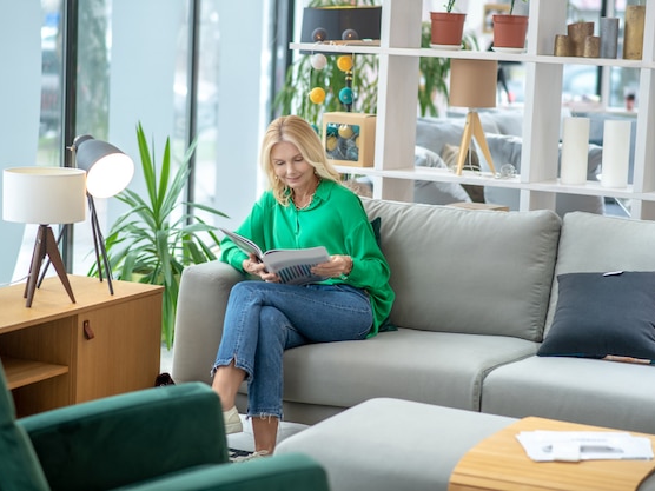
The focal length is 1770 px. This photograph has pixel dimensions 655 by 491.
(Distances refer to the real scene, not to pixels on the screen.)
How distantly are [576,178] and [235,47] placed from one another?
3899 mm

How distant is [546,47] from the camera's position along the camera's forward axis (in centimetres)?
671

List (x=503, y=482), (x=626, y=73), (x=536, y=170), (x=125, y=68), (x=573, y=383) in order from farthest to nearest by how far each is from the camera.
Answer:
(x=626, y=73) > (x=125, y=68) > (x=536, y=170) > (x=573, y=383) > (x=503, y=482)

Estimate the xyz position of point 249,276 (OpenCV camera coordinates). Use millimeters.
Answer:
(-266, 104, 6005)

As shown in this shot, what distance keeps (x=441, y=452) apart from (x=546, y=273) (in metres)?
1.97

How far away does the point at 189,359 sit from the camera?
586cm

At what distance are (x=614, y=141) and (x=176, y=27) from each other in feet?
11.2

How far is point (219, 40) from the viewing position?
10.0 meters

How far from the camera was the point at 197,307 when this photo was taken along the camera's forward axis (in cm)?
582

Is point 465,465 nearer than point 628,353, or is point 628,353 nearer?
point 465,465

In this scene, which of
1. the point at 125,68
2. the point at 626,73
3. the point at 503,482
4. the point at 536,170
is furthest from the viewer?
the point at 626,73

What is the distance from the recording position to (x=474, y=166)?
7.20 metres

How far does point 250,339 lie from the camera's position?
5.47 meters

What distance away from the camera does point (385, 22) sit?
701 cm

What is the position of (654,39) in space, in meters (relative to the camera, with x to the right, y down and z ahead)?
(1.17, -0.74, 6.34)

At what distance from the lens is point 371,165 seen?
7295mm

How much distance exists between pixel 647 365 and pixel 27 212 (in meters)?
1.95

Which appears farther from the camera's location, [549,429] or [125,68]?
[125,68]

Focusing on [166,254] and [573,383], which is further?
[166,254]

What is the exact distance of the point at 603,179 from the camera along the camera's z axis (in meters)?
6.66

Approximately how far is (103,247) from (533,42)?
186 cm

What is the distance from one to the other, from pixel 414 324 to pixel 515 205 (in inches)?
124

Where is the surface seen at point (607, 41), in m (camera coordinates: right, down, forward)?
(1.04, -0.76, 6.55)
